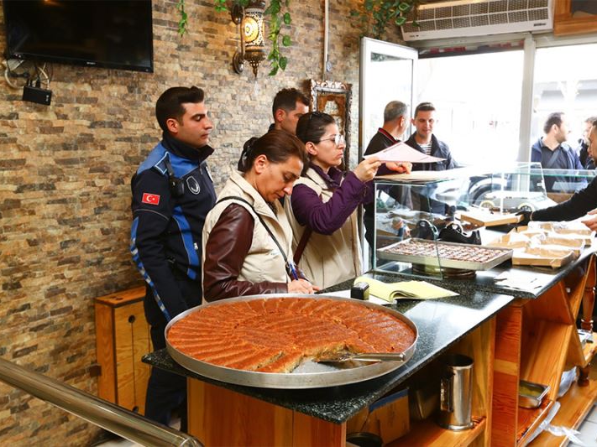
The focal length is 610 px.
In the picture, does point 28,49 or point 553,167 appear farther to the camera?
point 553,167

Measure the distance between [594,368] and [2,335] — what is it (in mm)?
3909

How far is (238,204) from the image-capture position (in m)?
2.27

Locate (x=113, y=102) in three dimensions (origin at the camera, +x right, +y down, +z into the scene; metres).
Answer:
(-1.06, -0.70, 3.51)

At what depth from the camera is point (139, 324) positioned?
3.50m

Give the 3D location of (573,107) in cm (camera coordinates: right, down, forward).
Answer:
(281, -118, 617)

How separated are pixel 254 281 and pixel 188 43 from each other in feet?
7.53

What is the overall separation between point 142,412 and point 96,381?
32 centimetres

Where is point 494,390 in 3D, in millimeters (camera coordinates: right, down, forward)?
(844, 721, 2609)

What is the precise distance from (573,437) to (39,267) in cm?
299

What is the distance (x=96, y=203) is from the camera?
11.4 feet

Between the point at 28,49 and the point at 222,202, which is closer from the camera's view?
the point at 222,202

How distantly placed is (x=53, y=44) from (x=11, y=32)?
212 millimetres

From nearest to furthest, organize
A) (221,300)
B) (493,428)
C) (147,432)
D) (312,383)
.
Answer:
(147,432), (312,383), (221,300), (493,428)

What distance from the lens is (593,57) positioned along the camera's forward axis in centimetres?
602

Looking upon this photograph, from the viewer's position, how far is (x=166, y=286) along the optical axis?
2.83m

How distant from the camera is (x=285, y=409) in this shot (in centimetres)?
169

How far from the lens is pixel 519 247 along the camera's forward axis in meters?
3.23

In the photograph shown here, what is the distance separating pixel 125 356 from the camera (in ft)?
11.3

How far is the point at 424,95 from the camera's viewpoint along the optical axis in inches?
274

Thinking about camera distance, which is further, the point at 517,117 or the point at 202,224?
the point at 517,117

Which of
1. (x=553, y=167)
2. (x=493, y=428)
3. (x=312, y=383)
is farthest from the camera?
(x=553, y=167)

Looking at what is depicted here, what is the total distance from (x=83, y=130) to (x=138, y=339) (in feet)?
4.00
